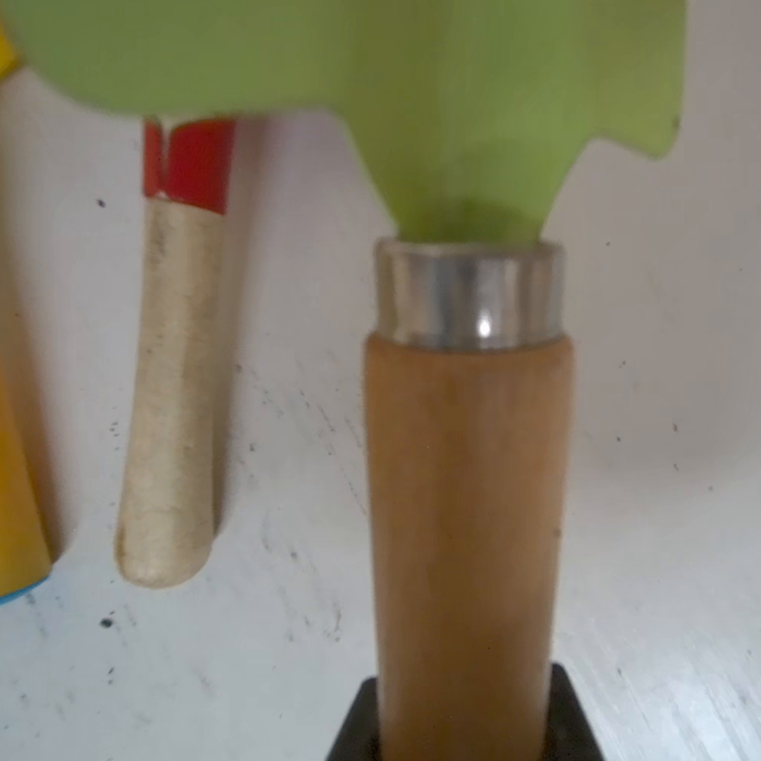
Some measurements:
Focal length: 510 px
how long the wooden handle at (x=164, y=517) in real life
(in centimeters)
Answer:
Around 8.7 cm
